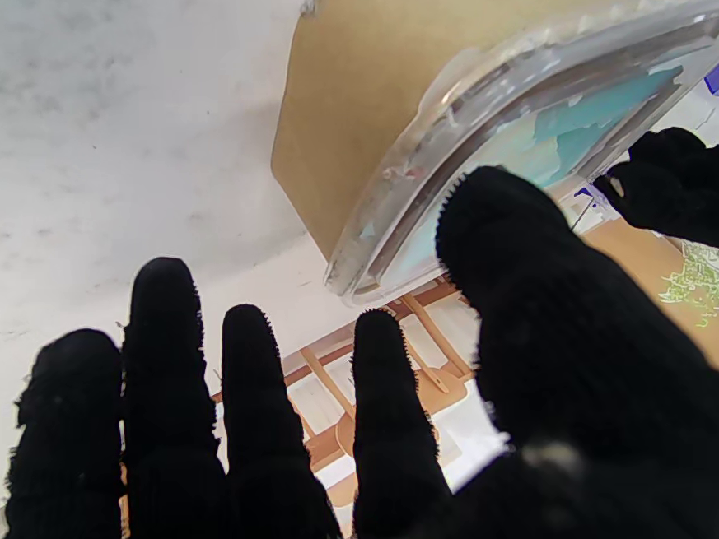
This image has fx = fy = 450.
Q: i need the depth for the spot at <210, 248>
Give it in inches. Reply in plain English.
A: The spot at <210, 248> lies at roughly 8.0 in from the camera.
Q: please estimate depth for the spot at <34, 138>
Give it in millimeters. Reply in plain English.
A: The distance between the lens and the spot at <34, 138> is 110 mm.
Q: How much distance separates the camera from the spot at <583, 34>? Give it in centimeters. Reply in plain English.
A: The distance between the lens and the spot at <583, 34> is 11.2 cm.
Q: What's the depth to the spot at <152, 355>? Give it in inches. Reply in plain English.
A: Measured from the camera, the spot at <152, 355> is 3.8 in away.
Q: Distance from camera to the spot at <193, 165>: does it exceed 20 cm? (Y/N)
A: N
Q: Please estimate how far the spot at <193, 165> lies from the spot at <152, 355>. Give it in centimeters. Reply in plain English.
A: The segment joining the spot at <193, 165> and the spot at <152, 355> has a length of 8.2 cm.
